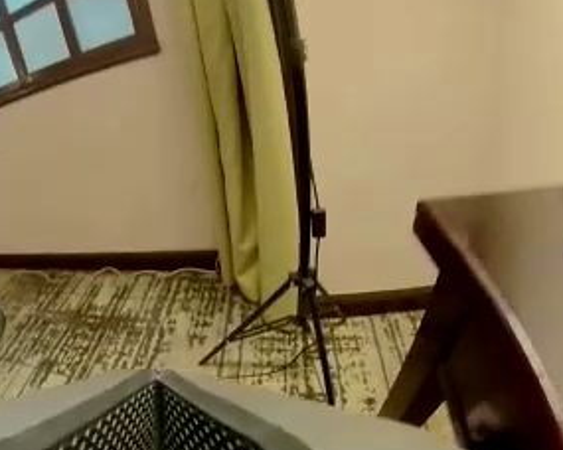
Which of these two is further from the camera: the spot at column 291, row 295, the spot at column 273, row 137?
The spot at column 291, row 295.
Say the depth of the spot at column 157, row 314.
106.7 centimeters.
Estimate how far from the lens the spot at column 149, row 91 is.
90.3 centimeters.
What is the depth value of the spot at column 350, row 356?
95.4 centimeters.
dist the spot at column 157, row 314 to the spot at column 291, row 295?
53.2 centimeters.
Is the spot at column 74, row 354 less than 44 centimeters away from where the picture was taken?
No.
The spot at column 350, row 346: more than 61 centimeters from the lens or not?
Yes.
